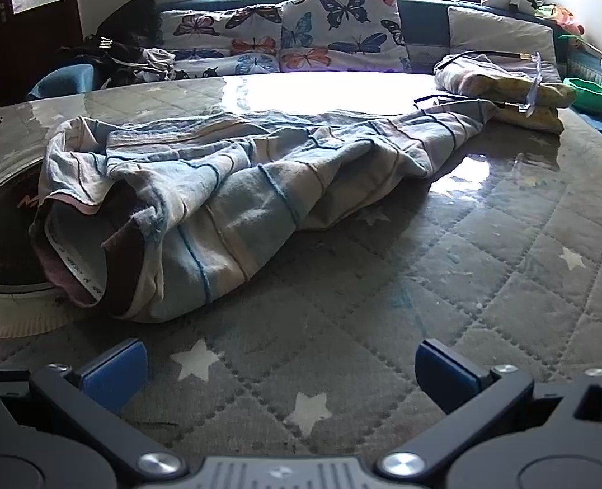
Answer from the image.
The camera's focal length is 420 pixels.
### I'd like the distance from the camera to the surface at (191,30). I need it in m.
1.704 metres or so.

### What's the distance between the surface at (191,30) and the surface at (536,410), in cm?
Somewhere around 200.7 centimetres.

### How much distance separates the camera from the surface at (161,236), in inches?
About 6.7 inches.

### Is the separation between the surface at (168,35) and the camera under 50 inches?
No.

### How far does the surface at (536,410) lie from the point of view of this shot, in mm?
Around 75 millimetres.

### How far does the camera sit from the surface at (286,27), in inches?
That's 67.3 inches.

